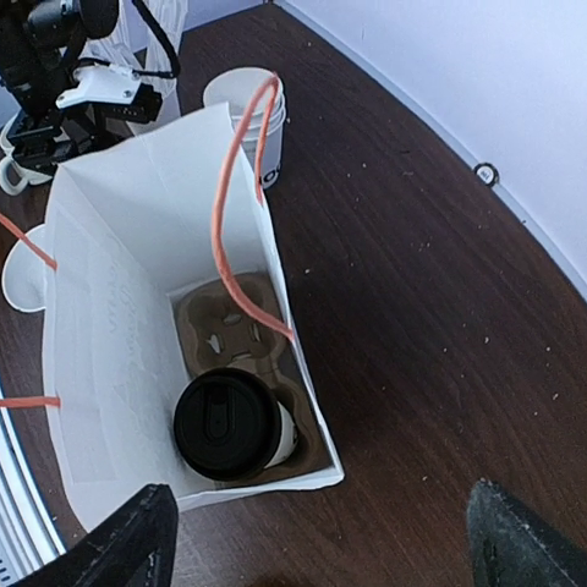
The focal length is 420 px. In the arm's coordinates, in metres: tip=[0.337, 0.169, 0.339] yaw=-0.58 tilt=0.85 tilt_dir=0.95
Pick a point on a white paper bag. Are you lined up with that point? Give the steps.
White paper bag: pixel (129, 214)
Where the gripper would land, going straight down: (307, 482)
Offset right in the image ≈ -0.131 m
Offset up in the image ≈ 0.180 m
Image right, in the arm's axes = (cos(yaw), sin(yaw)) = (cos(-0.58), sin(-0.58)) = (0.836, -0.548)
Image up, in the arm's axes = (-sin(yaw), cos(yaw)) = (0.548, 0.836)
Move = offset right × image right + offset up × image up = -0.131 × (0.836, -0.548) + 0.180 × (0.548, 0.836) = (-0.011, 0.222) m
Goal = tip + move = (0.337, 0.169) + (-0.011, 0.222) = (0.326, 0.391) m
Distance to move = √((-0.011)² + 0.222²) = 0.222 m
Lined up (within 0.02 m)? 0.222 ≥ 0.02, so no
